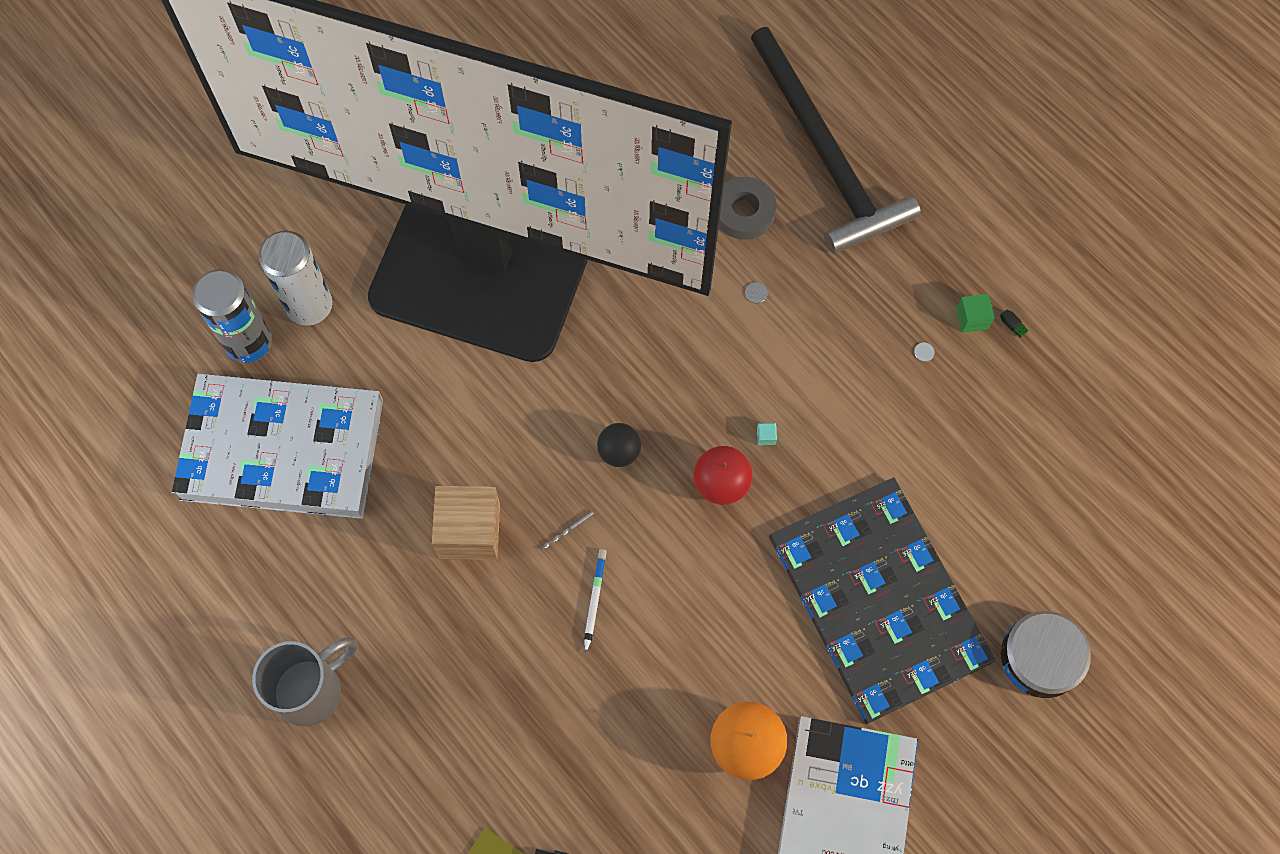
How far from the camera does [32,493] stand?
157.2 cm

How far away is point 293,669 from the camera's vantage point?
150.6 centimetres

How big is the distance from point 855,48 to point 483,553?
0.763 meters

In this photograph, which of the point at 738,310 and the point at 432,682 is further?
the point at 738,310

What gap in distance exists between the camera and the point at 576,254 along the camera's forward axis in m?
1.526

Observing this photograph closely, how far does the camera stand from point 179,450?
5.215 ft

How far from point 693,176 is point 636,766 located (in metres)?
0.593

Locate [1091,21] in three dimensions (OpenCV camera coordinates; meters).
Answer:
(0.548, -0.492, 1.786)

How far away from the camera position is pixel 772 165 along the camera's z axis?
1715mm

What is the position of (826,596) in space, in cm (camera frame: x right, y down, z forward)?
(19.4, 17.6, 152.9)

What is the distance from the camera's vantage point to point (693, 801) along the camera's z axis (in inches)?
57.83

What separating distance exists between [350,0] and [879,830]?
1.139m

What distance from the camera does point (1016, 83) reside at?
1756 mm

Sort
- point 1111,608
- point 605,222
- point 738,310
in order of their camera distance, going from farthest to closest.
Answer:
point 738,310, point 1111,608, point 605,222

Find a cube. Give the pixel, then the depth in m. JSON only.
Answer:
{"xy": [766, 434], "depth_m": 1.581}

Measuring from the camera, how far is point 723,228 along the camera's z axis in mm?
1678

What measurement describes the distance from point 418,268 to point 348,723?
1.666ft

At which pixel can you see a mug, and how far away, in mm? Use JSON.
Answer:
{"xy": [300, 679], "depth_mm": 1503}

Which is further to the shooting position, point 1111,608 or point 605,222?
point 1111,608
